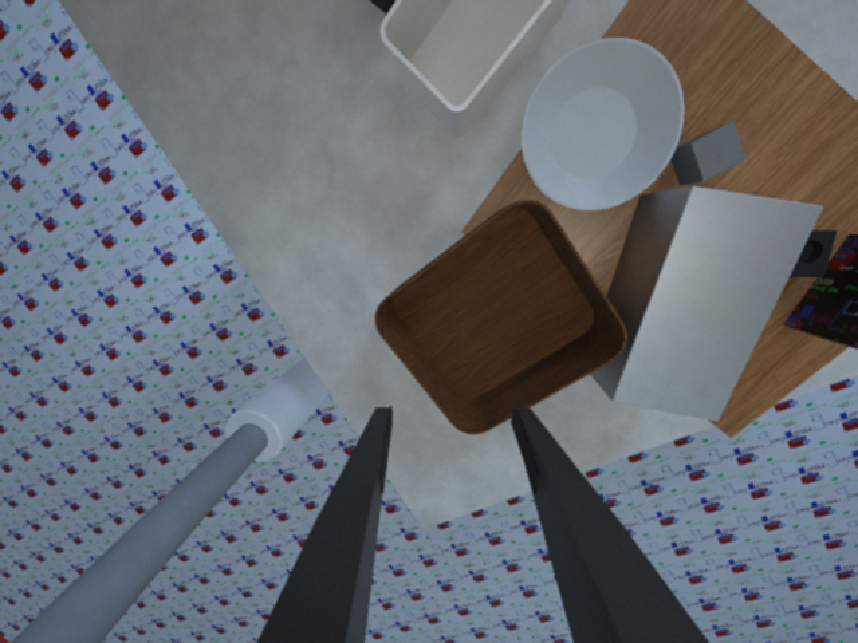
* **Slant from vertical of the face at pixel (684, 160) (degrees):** 0
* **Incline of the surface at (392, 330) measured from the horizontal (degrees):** 90
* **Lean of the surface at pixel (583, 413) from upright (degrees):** 90
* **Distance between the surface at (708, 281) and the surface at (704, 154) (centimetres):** 12
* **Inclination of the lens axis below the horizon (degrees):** 73
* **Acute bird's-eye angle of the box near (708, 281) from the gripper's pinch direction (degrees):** 81
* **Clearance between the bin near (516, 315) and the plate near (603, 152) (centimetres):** 2
